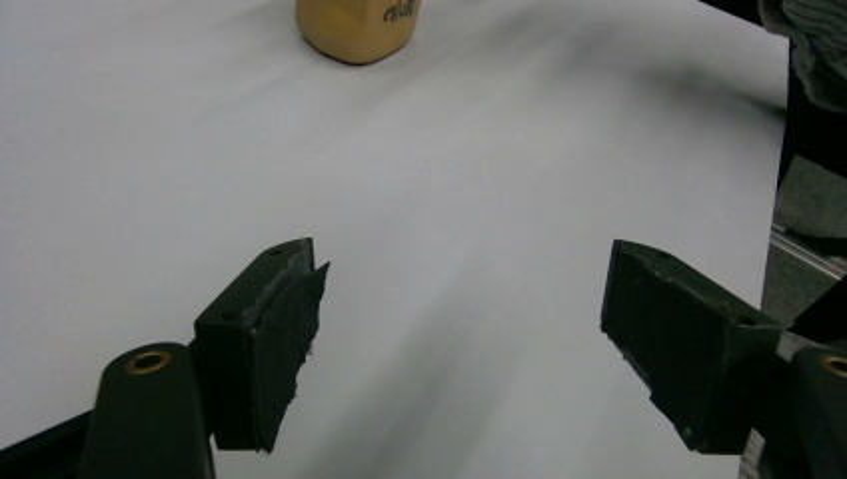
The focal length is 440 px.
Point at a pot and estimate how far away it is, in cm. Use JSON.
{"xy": [358, 28], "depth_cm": 26.3}
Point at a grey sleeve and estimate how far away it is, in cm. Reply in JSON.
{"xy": [810, 38], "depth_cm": 30.5}
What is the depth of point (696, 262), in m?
0.24
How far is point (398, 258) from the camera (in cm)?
20.7
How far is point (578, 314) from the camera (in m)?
0.21
